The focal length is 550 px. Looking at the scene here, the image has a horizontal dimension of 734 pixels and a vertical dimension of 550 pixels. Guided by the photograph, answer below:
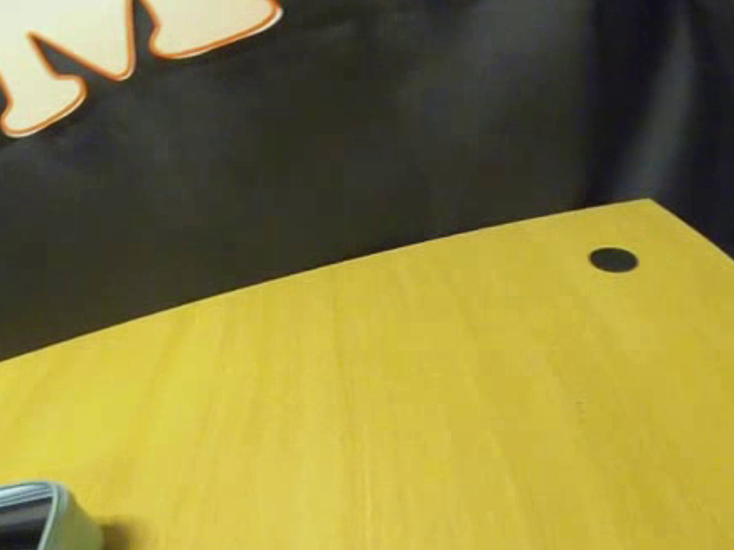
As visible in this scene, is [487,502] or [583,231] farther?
[583,231]

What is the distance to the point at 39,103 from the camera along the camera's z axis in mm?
587

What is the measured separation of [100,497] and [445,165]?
2.017 feet

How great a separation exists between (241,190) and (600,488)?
0.569 meters

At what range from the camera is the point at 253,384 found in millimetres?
515

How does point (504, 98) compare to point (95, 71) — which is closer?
point (95, 71)

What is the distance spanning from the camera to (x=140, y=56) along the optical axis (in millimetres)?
594

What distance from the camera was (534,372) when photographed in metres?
0.448

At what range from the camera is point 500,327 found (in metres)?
0.519

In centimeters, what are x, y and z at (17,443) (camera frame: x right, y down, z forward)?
(-40.4, 21.4, 50.3)

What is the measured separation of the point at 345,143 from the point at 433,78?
159 mm

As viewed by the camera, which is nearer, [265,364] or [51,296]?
[265,364]

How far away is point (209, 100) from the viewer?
63.7cm

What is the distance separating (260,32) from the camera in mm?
611

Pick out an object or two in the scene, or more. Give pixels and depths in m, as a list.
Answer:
- yellow wooden table (452, 456): 0.377 m

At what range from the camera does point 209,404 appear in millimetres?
499

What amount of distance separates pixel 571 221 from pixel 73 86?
67.6 cm

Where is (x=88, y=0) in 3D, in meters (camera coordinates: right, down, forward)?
(-0.293, -0.422, 0.542)
